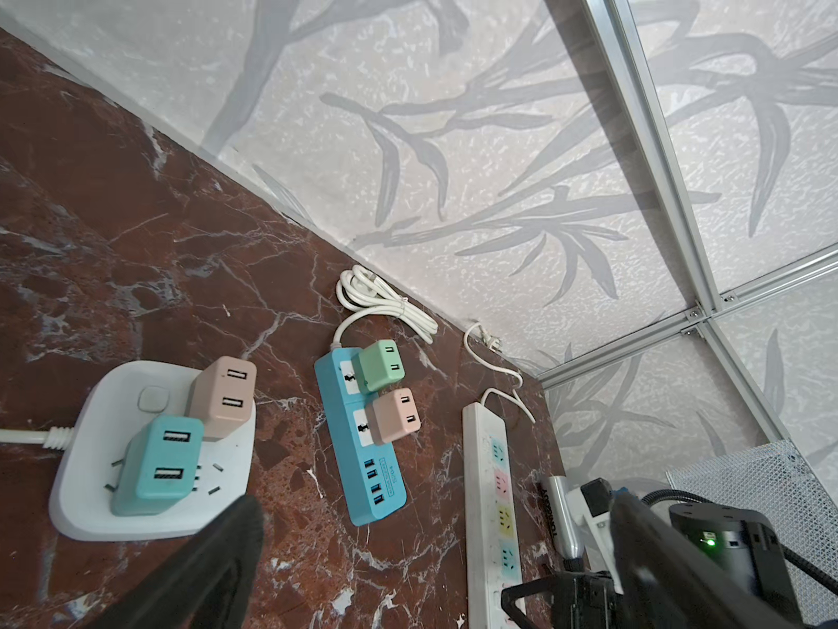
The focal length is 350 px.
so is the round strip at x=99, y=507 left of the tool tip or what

yes

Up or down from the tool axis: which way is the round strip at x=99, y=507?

Shift down.

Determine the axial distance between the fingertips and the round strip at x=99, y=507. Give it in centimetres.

Around 7.0 centimetres forward.

